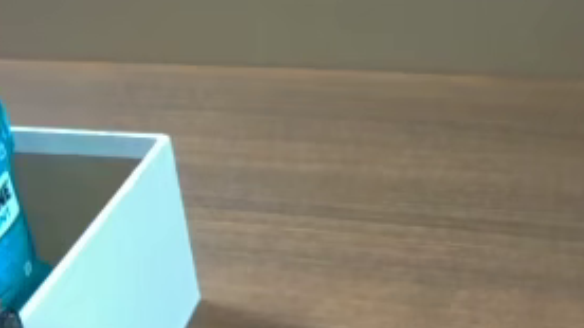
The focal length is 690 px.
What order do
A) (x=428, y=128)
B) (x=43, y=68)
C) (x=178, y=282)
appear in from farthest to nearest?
(x=43, y=68), (x=428, y=128), (x=178, y=282)

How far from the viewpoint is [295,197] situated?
46.7 centimetres

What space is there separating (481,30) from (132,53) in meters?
0.338

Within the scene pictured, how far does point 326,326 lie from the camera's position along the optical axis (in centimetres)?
36.3

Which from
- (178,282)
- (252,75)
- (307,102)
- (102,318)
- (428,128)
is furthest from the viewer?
(252,75)

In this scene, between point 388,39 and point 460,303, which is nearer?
point 460,303

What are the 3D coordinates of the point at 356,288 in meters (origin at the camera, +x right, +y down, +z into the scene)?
(0.037, 0.068, 0.385)

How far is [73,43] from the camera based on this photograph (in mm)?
700

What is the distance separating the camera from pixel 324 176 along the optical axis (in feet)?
1.597

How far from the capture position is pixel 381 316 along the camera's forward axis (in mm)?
366

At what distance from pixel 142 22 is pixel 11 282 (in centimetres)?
37.8

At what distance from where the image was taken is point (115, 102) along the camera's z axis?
62.1 centimetres

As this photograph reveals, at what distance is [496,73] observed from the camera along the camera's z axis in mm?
600

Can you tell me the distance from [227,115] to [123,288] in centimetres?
29.4

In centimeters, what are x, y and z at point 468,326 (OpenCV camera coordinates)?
(9.1, 8.3, 35.1)

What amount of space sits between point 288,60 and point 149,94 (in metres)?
0.130

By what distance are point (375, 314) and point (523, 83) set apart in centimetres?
30.7

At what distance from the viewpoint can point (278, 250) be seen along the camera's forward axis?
16.62 inches

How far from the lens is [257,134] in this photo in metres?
0.548

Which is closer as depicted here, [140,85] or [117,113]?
[117,113]

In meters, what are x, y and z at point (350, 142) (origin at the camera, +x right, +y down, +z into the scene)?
(0.045, -0.017, 0.521)

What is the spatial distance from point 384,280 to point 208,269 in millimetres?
102

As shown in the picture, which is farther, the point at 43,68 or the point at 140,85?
the point at 43,68
